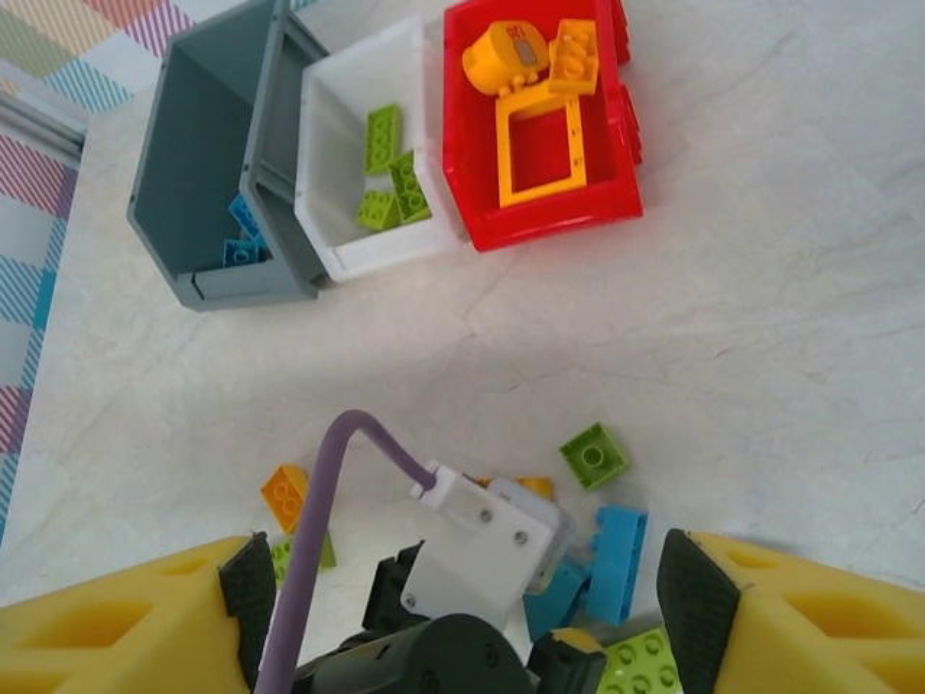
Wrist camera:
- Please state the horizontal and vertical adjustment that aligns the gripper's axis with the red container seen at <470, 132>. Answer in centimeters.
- Move the gripper 0.7 cm to the right and 3.3 cm up.
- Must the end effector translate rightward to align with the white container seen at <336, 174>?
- No
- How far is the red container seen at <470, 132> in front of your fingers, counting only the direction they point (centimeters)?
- Estimated 36.3 cm.
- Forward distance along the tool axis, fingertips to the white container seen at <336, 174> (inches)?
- Close to 17.1 in.
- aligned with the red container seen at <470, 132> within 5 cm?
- Yes
